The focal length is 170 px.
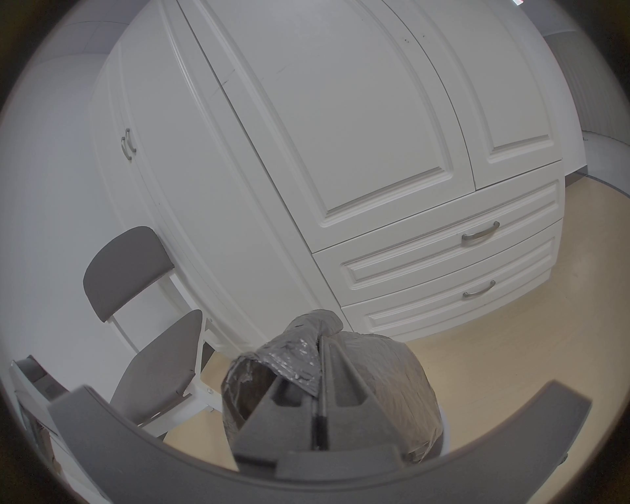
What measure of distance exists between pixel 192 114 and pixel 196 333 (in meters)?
0.544

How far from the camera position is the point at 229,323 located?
0.611m

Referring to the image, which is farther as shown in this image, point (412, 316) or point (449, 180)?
point (412, 316)

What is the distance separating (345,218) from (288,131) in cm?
20.8

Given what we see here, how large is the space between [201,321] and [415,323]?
659 millimetres

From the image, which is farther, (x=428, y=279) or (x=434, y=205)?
(x=428, y=279)

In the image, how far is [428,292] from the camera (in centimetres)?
39.3

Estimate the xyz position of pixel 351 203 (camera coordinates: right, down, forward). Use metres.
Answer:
(0.076, -0.099, 0.330)

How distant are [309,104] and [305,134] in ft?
0.193

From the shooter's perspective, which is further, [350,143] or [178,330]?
[178,330]

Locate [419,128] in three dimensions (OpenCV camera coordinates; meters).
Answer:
(0.194, -0.229, 0.238)

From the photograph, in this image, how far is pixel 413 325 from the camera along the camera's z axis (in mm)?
454

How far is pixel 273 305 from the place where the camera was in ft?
1.670

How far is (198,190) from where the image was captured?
14.53 inches

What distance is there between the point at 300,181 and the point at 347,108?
6.51 inches

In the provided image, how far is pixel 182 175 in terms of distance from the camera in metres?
0.354

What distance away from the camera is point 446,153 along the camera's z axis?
0.246 m

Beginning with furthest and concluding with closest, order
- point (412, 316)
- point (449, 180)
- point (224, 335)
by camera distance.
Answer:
point (224, 335)
point (412, 316)
point (449, 180)

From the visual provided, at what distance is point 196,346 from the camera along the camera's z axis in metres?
0.305

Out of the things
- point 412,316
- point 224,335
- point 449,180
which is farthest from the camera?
point 224,335

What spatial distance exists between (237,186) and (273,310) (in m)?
0.380

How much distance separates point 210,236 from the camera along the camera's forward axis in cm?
42.8

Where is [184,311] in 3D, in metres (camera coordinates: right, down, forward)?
(-0.626, 0.284, 0.665)
